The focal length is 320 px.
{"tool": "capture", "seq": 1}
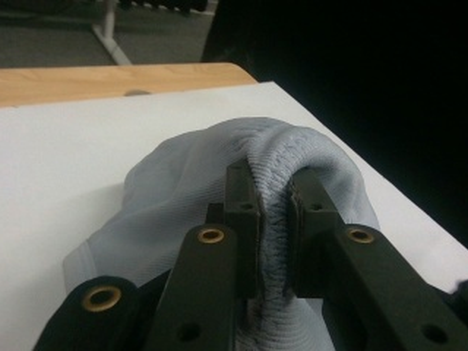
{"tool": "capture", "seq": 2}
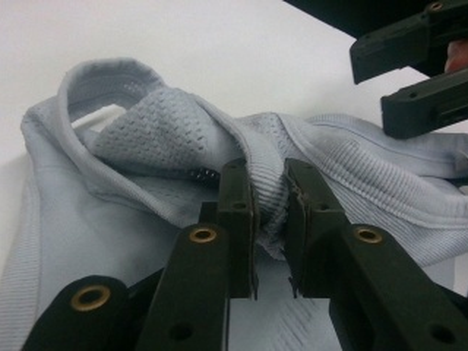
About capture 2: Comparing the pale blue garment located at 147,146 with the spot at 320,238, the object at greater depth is the pale blue garment located at 147,146.
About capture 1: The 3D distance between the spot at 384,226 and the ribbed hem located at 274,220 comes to 349 millimetres.
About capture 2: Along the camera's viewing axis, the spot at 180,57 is 305 millimetres out.
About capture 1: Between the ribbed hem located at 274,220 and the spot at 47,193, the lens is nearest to the ribbed hem located at 274,220.
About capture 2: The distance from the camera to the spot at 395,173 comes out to 123 millimetres.
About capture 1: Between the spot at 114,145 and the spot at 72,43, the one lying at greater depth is the spot at 72,43.
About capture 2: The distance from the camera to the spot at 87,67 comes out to 170 millimetres.
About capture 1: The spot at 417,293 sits 54 millimetres from the camera.
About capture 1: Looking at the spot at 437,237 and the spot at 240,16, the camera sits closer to the spot at 437,237.
